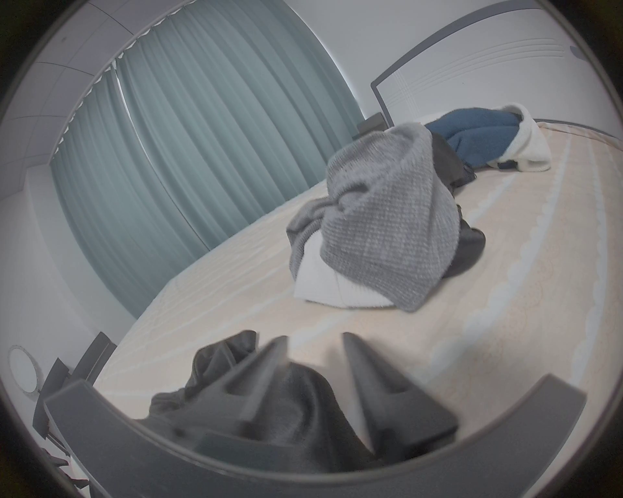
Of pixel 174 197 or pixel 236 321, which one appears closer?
pixel 236 321

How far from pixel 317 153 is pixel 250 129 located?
55.0 cm

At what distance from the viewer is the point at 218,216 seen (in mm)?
1251

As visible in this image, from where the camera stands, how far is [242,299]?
9.90 inches

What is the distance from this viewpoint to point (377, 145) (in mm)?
150

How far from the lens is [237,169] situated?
115.1cm

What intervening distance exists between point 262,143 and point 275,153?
126 mm

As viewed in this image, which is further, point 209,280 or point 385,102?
point 385,102

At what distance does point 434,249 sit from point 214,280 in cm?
48.4

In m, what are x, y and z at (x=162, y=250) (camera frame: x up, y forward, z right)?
(-0.020, 1.270, -1.405)

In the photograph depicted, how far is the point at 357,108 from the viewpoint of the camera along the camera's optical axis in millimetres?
1174

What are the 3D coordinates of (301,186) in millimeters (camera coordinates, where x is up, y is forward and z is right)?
(492, 1281, -78)

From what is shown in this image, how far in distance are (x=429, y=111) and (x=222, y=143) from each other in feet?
4.492

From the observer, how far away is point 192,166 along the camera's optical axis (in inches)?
42.14

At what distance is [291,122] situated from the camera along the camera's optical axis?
1.104 metres

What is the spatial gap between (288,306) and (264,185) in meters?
1.230

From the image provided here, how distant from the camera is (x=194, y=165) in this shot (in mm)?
1071

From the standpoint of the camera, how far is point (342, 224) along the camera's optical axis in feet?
0.348

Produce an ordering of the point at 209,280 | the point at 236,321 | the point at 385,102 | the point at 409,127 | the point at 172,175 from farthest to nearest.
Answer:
the point at 172,175 > the point at 385,102 > the point at 209,280 > the point at 236,321 > the point at 409,127

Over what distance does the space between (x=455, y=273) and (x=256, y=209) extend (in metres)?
1.337

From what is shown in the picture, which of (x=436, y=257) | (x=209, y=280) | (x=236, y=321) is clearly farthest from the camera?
(x=209, y=280)

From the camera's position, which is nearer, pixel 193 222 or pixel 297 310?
pixel 297 310

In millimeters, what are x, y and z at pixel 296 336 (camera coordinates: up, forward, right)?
(-80, 144, -14)
